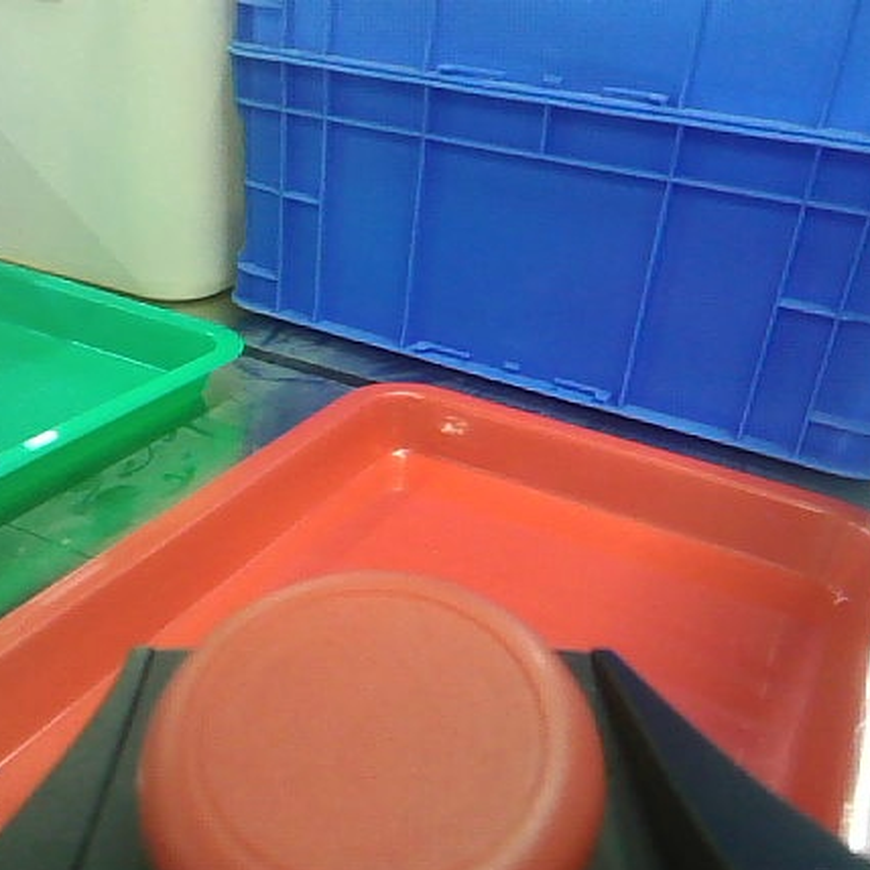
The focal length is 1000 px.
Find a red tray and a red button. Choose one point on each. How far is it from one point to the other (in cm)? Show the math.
Red tray: pixel (757, 594), depth ≈ 41.7 cm
Red button: pixel (373, 787), depth ≈ 7.9 cm
Gap in the image plane ≈ 16.0 cm
Depth gap = 41.7 - 7.9 = 33.8 cm
Straight-line distance = sqrt(gap in the image plane^2 + depth gap^2) = sqrt(16.0^2 + 33.8^2) = 37.4 cm
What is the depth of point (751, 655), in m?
0.382
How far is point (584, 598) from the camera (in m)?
0.408
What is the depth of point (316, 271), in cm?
62.6
